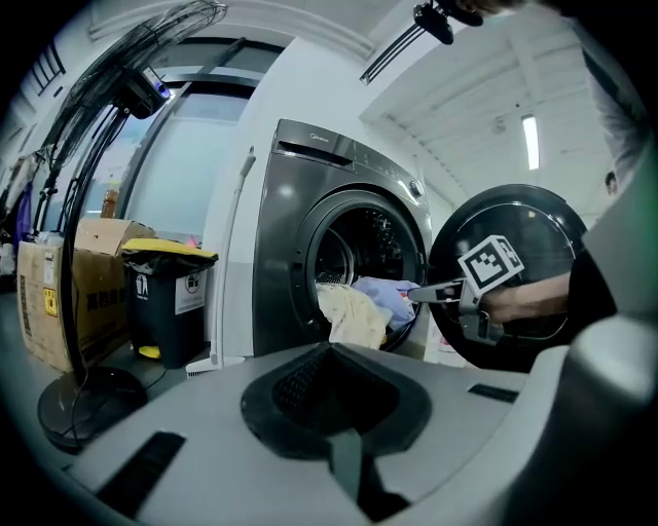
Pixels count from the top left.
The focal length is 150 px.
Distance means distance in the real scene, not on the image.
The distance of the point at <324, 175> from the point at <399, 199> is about 25.1 cm.
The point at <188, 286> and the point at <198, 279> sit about 8.2 cm from each other.
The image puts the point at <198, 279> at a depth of 65.0 cm.
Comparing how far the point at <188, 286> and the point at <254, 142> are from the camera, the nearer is the point at <188, 286>.
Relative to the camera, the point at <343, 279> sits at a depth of 90.5 cm.
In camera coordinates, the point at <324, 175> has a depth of 31.9 cm.
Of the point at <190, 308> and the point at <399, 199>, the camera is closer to the point at <399, 199>.
